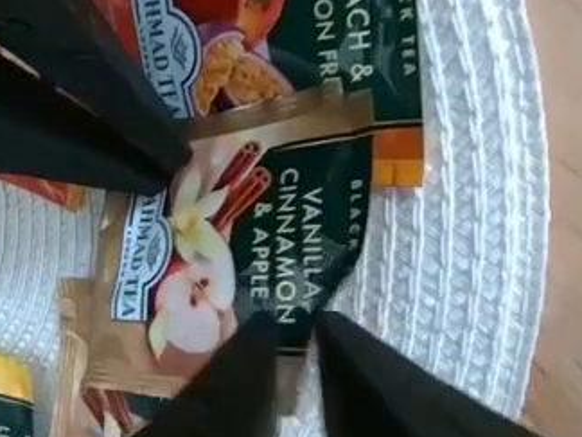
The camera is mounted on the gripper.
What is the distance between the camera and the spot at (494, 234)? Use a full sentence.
The spot at (494, 234) has a depth from the camera of 0.11 m.
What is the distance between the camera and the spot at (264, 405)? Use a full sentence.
The spot at (264, 405) has a depth from the camera of 0.07 m.
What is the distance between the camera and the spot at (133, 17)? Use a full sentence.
The spot at (133, 17) has a depth from the camera of 0.14 m.
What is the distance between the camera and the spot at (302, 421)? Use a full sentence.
The spot at (302, 421) has a depth from the camera of 0.12 m.
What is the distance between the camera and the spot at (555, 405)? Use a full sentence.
The spot at (555, 405) has a depth from the camera of 0.11 m.
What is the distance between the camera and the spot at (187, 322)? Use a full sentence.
The spot at (187, 322) has a depth from the camera of 0.13 m.
